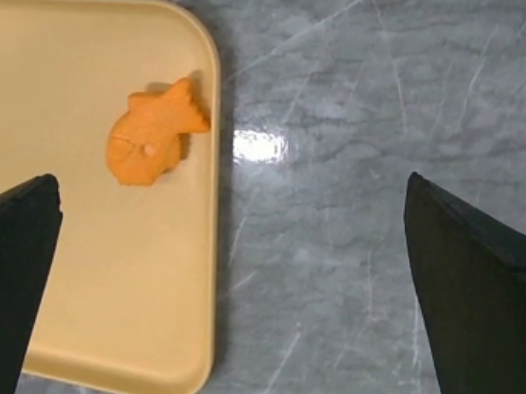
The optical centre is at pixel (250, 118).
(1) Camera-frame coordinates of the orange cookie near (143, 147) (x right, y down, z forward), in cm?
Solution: (-5.2, 1.5, 29.7)
